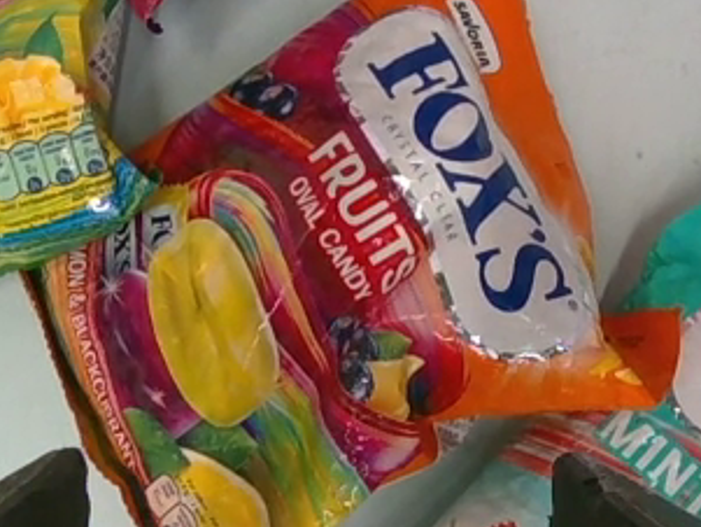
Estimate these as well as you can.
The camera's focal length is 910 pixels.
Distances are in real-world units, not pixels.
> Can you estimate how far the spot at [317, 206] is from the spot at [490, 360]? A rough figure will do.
5 cm
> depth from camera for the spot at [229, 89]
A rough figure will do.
The camera is 24 cm from the spot at [229, 89].
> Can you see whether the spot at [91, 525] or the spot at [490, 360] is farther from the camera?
It's the spot at [91, 525].
